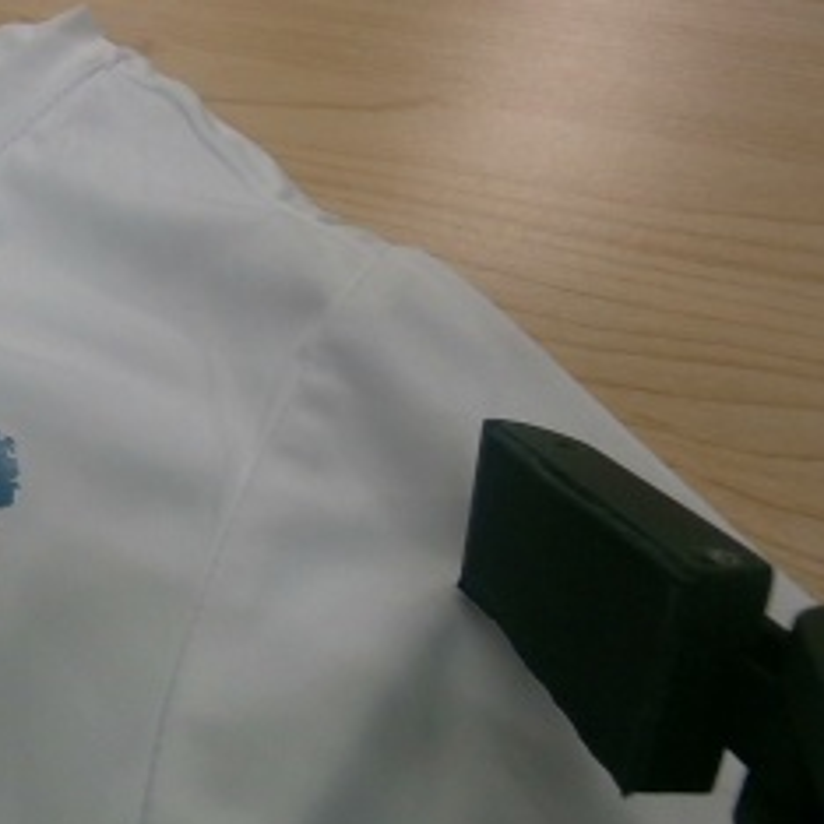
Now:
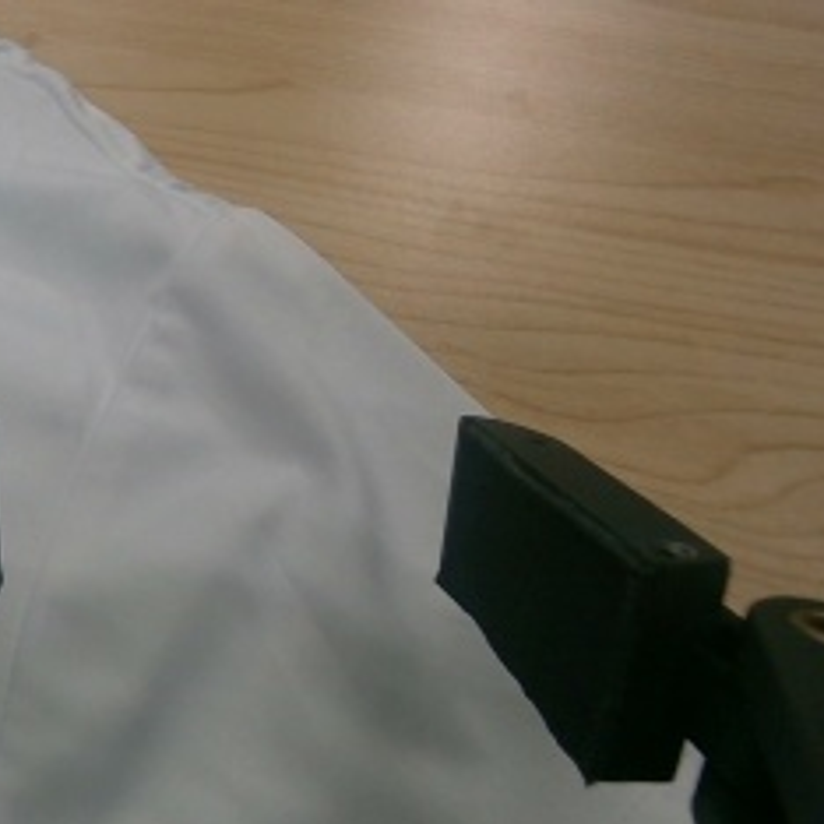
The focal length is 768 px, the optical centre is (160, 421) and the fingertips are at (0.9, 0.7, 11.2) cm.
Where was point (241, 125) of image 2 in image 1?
[388, 148]
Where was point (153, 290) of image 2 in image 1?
[301, 342]
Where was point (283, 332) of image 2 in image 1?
[454, 397]
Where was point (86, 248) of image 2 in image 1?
[221, 288]
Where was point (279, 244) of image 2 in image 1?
[450, 293]
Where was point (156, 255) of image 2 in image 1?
[306, 300]
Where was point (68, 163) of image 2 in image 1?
[199, 189]
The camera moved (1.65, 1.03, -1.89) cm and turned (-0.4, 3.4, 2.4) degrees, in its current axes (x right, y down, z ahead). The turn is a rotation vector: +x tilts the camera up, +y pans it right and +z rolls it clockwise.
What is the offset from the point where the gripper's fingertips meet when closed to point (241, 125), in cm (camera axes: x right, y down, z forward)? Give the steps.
In image 1: (388, 148)
Lens distortion: small
Corrected for the turn = (388, 148) rotated by (0.4, -3.4, -2.4) degrees = (328, 138)
Shift in x = 328 − 241 = 87 px
Pixels from centre = 328 − 160 = 168 px
Depth = (focal length × move right − pixels from centre × move ahead) / shift = (768 × 1.65 − 168 × (-1.89)) / 87 = (1267.2 − (-317.52)) / 87 = 1584.72 / 87 = 18.2 cm
Right of the camera = (x − centre x) × depth / focal length = (241 − 160) × 18.2 / 768 = 1.9 cm
Down from the camera = (y − centre y) × depth / focal length = (125 − 421) × 18.2 / 768 = -7.0 cm
From the fingertips = (right, down, depth) − fingertips = (1.9, -7.0, 18.2) − (0.9, 0.7, 11.2) = (1.0, -7.7, 7.0) cm
Between the fingers? no
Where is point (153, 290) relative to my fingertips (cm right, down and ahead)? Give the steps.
In image 1: (301, 342)
Lens distortion: small
Corrected for the turn = (301, 342) rotated by (0.4, -3.4, -2.4) degrees = (251, 332)
Shift in x = 251 − 153 = 98 px
Pixels from centre = 251 − 160 = 91 px
Depth = (focal length × move right − pixels from centre × move ahead) / shift = (768 × 1.65 − 91 × (-1.89)) / 98 = (1267.2 − (-171.99)) / 98 = 1439.19 / 98 = 14.7 cm
Right of the camera = (x − centre x) × depth / focal length = (153 − 160) × 14.7 / 768 = -0.1 cm
Down from the camera = (y − centre y) × depth / focal length = (290 − 421) × 14.7 / 768 = -2.5 cm
From the fingertips = (right, down, depth) − fingertips = (-0.1, -2.5, 14.7) − (0.9, 0.7, 11.2) = (-1.0, -3.2, 3.5) cm
Between the fingers? no
